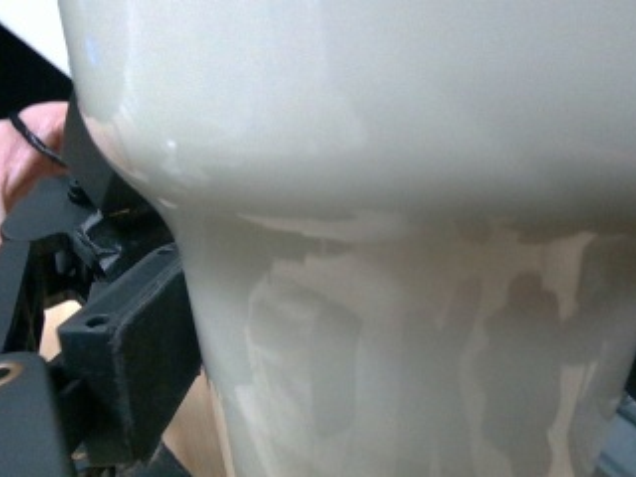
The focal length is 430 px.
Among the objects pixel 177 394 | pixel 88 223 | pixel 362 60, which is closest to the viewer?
pixel 362 60

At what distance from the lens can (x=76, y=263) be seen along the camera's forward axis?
127 millimetres

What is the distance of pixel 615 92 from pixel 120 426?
76 mm

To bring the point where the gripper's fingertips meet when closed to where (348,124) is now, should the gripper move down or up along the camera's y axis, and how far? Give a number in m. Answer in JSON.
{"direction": "up", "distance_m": 0.017}

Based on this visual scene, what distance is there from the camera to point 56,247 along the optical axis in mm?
126

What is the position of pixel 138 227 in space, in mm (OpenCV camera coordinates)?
(-52, -3, 130)

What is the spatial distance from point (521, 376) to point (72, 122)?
4.53 inches

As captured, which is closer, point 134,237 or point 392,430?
point 392,430

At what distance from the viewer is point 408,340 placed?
2.00 inches

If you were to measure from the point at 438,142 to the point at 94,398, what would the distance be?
60 millimetres

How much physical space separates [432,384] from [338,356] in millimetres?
12

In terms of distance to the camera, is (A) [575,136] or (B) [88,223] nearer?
(A) [575,136]

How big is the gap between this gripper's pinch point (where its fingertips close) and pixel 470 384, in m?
0.059

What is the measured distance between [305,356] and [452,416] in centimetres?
2.1

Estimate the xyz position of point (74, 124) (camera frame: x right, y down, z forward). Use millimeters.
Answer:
(-61, -29, 113)

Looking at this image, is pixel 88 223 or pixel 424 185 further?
pixel 88 223

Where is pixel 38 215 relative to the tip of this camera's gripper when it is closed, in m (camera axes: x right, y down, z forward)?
(-0.098, -0.013, 0.019)

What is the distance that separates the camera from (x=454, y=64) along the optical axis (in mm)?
38

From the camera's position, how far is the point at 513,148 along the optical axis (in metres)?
0.039

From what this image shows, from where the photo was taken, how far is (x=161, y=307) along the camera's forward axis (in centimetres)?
7.3

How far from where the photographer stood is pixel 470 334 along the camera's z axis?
0.050 m

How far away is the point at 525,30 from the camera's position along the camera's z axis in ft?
0.120

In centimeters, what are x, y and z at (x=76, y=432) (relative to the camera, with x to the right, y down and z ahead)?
(-3.4, 2.8, 6.4)

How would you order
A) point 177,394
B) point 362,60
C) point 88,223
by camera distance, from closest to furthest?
point 362,60 < point 177,394 < point 88,223

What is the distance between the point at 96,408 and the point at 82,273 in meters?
0.071

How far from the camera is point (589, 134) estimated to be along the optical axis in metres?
0.039
